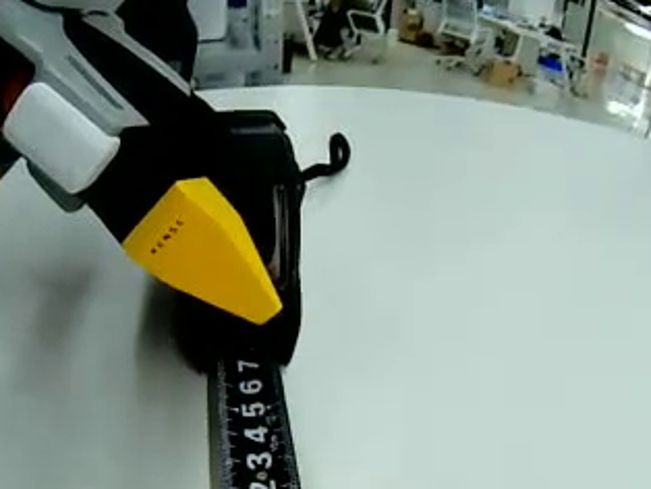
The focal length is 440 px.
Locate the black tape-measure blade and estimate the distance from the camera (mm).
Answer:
[253,450], 120 mm

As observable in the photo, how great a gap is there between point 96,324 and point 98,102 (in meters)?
0.119

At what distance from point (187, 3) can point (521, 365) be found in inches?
38.21

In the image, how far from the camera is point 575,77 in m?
4.126

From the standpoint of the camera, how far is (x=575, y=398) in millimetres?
173

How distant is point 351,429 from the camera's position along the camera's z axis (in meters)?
0.153

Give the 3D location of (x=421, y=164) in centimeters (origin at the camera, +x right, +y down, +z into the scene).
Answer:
(8.0, -6.7, 35.5)

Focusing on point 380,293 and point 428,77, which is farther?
point 428,77

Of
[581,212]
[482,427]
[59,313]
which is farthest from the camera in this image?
[581,212]

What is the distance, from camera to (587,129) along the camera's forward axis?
0.591 metres

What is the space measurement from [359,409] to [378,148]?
261mm

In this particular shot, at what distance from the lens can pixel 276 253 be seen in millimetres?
155

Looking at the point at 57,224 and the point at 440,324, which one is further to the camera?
the point at 57,224

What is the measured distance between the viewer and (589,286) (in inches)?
9.66

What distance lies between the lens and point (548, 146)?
18.28 inches

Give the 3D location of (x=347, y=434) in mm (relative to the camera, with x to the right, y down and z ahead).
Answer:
(9, 69, 151)

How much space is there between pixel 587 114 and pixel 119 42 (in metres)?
4.547

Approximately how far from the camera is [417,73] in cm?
385.4
